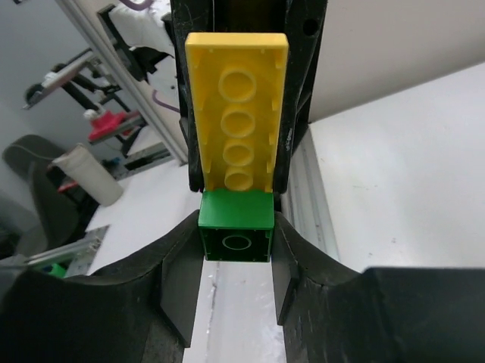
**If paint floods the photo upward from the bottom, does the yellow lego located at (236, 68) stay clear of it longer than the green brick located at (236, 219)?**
Yes.

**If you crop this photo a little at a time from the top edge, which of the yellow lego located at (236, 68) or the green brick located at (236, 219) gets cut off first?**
The yellow lego.

